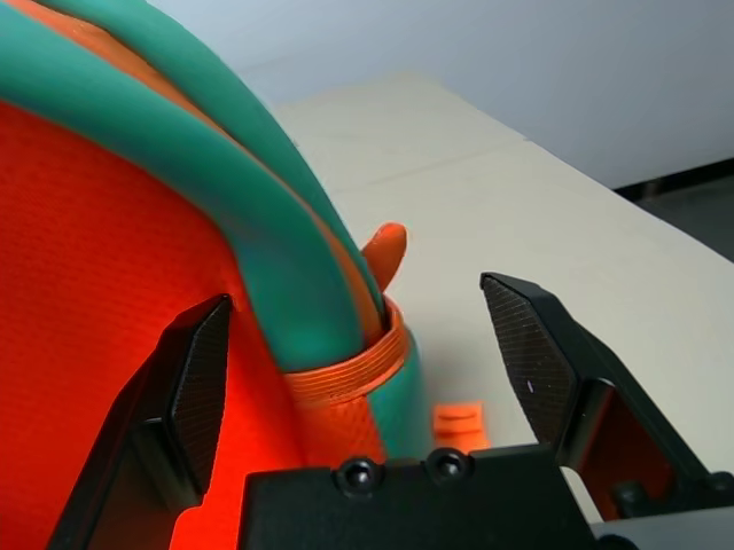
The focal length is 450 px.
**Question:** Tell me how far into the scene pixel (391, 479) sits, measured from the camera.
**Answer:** 66 millimetres

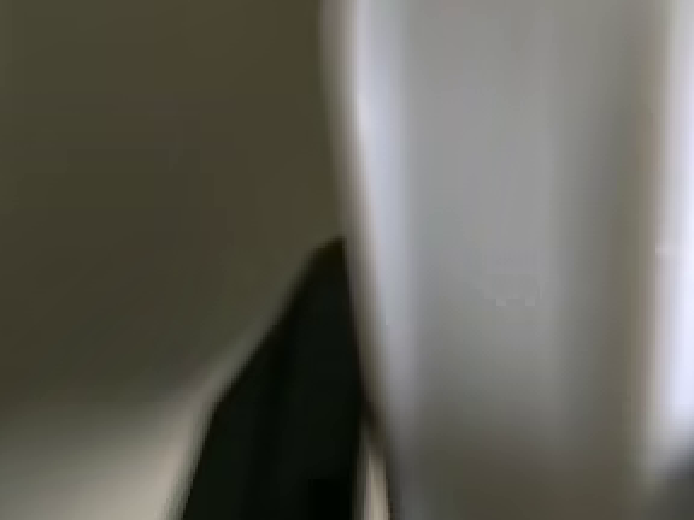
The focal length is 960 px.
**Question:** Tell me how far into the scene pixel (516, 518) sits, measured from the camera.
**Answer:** 93 millimetres

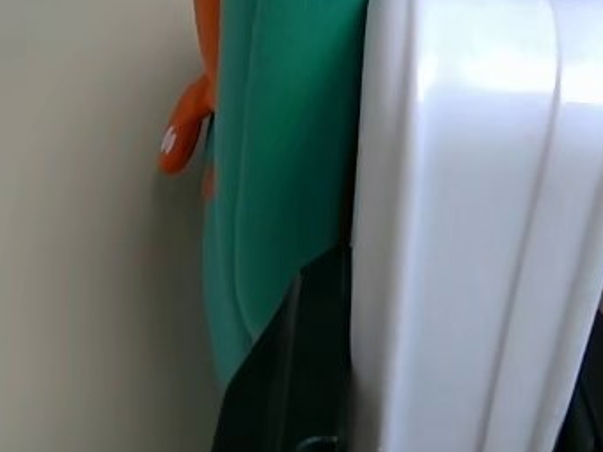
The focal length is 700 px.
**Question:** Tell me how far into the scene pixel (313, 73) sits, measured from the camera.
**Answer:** 104 millimetres

